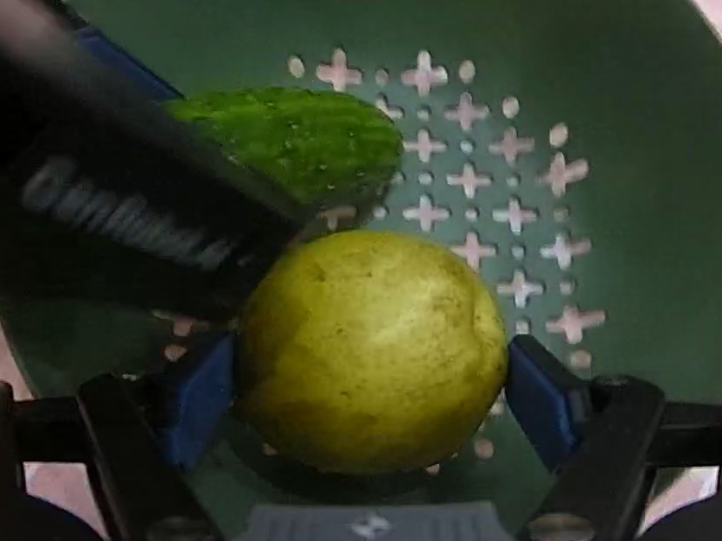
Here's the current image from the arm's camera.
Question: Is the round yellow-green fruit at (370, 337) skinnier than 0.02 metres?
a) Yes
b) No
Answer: b

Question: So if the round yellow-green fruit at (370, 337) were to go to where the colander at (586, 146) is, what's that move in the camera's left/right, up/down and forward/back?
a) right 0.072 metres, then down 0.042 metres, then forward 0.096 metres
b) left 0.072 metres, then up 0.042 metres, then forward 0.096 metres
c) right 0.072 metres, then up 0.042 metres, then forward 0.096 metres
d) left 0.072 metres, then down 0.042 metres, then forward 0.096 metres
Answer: c

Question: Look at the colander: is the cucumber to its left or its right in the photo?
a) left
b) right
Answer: a

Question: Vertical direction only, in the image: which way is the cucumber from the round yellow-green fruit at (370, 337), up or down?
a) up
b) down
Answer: a

